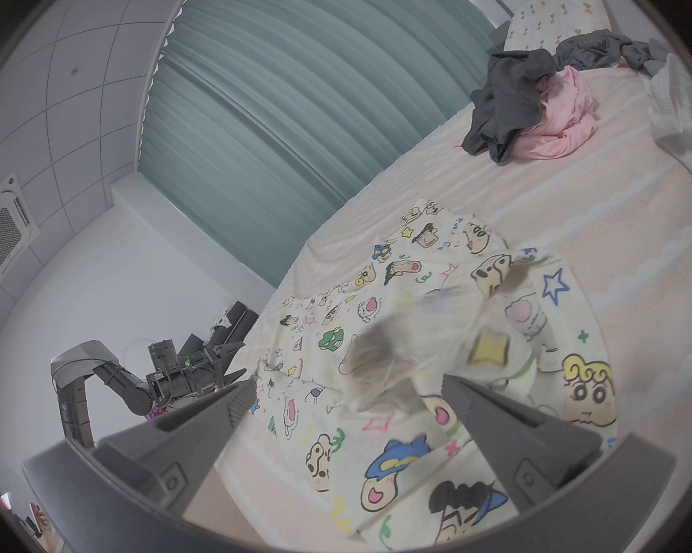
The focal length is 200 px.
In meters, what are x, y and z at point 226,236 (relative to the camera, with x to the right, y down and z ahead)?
(-1.449, -0.491, 2.211)

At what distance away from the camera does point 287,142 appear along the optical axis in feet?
4.571

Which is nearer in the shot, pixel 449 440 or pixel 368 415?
pixel 449 440

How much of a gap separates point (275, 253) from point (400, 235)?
2.116 metres

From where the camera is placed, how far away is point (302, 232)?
196.8 centimetres

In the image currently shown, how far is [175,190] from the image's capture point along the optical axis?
186.5 cm

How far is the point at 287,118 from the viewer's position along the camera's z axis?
1.257 m

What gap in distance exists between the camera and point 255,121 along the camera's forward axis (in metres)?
1.296

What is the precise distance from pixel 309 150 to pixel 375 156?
1.683 ft

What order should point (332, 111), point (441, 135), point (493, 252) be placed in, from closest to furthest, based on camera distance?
point (493, 252) < point (441, 135) < point (332, 111)

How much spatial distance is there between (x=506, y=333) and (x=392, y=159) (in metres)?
1.528

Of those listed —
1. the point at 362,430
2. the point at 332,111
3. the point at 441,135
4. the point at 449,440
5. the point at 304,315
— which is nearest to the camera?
the point at 449,440

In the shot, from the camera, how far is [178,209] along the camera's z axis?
2.073 meters

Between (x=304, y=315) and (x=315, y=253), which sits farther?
(x=315, y=253)

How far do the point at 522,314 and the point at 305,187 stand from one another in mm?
1777

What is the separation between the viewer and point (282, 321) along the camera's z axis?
1.692 feet

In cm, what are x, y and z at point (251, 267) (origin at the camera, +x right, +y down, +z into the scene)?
(-123.6, -11.8, 250.6)

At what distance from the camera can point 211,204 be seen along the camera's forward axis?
6.331 feet

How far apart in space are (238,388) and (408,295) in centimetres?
20.1

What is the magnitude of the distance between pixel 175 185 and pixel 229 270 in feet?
4.105

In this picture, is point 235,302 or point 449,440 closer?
point 449,440

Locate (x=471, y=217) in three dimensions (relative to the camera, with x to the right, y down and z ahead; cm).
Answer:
(15.5, -7.4, 22.3)

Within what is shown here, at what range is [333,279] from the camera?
509 mm
